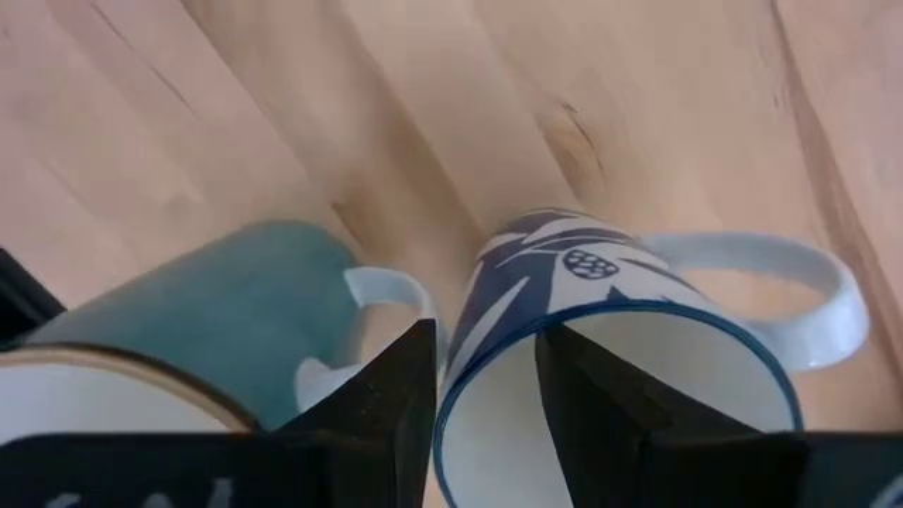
Taking x as the pixel column, increasing rightward, which object would argmax over x return: the mug at pixel (569, 273) or the handle at pixel (377, 284)?
the mug
Pushing the mug at pixel (569, 273) away from the handle at pixel (377, 284): left or right, camera view?
right
If a function returns true when its first argument is nearer the camera, does `check(the mug at pixel (569, 273), the handle at pixel (377, 284))` return true?
yes
